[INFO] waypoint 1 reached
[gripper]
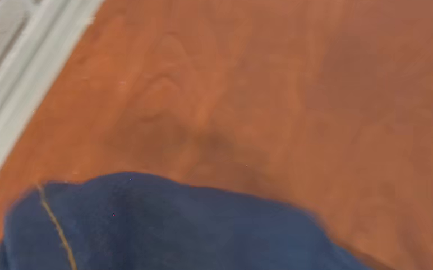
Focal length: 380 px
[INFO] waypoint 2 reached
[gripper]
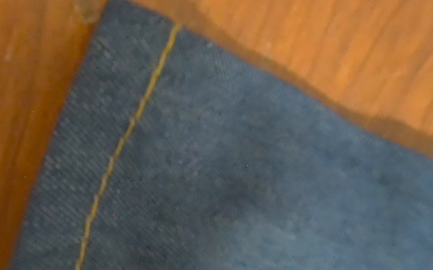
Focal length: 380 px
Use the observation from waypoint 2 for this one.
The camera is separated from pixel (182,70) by 0.08 meters.
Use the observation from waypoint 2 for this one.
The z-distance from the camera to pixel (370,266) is 0.11 meters.
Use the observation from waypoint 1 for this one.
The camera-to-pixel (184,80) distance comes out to 0.31 meters.
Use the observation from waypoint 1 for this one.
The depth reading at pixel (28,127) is 0.28 meters.
